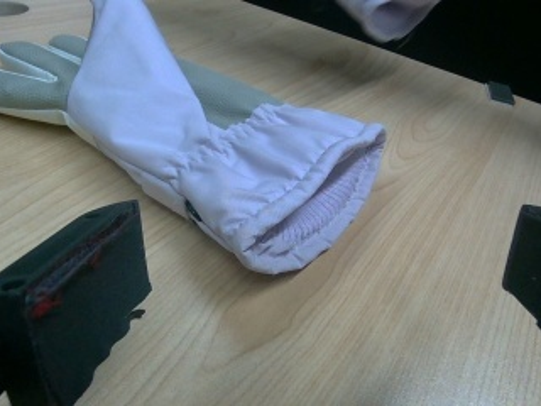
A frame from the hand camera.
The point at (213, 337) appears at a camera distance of 131 mm.
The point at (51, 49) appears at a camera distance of 247 mm.
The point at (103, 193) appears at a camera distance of 182 mm.
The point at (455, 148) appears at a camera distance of 255 mm.
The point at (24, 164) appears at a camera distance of 192 mm.
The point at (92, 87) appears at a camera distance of 184 mm.
